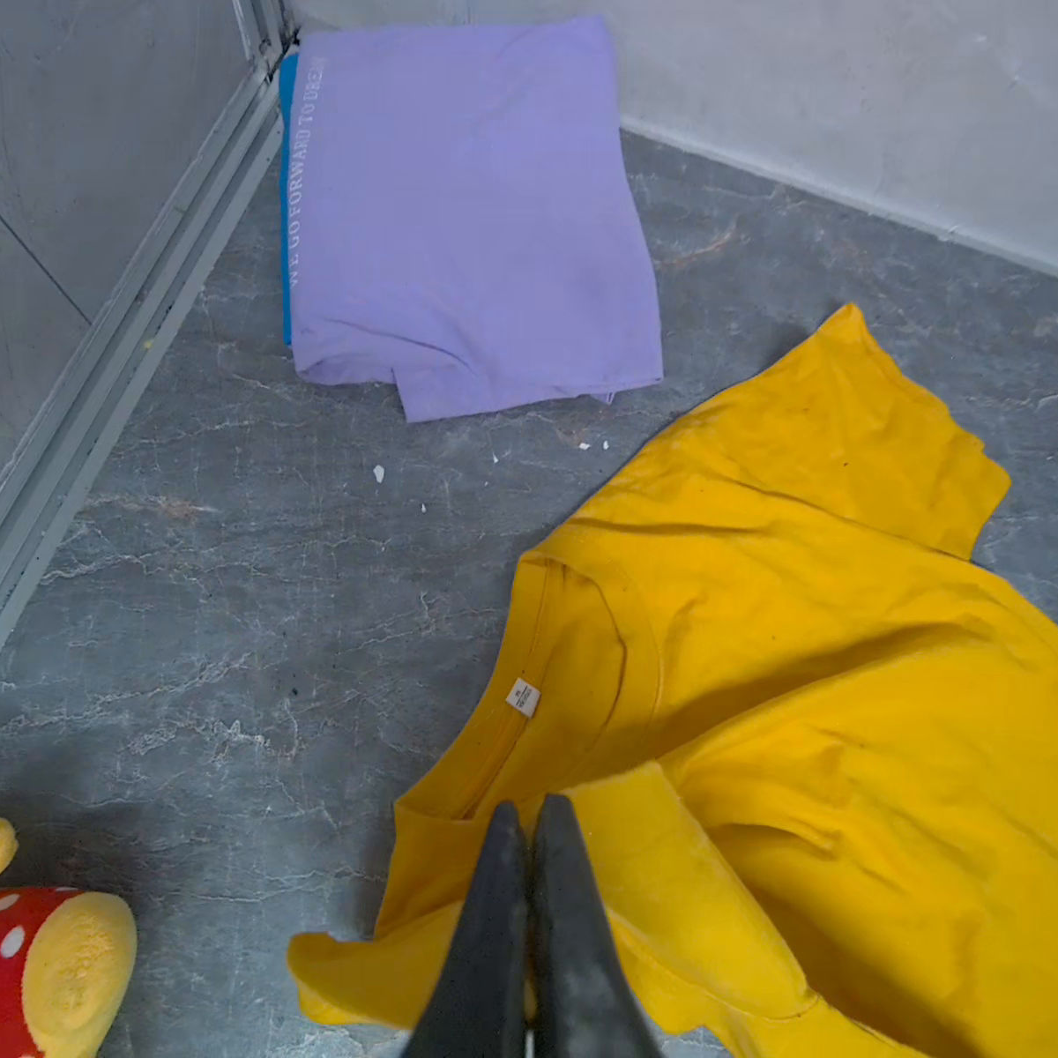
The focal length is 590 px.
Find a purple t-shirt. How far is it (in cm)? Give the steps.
Position in the image: (473, 292)
Endpoints: (285, 232), (634, 207)
Size in the image = √((634 − 285)² + (232 − 207)²) = 350 px
True size ≈ 22.1 cm
Depth = focal length × true size / size in the image = 590 × 22.1 / 350 = 37.3 cm
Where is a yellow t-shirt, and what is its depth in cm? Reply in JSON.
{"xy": [914, 846], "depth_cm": 30.4}
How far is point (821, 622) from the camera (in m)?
0.35
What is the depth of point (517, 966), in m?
0.07
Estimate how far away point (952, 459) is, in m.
0.40
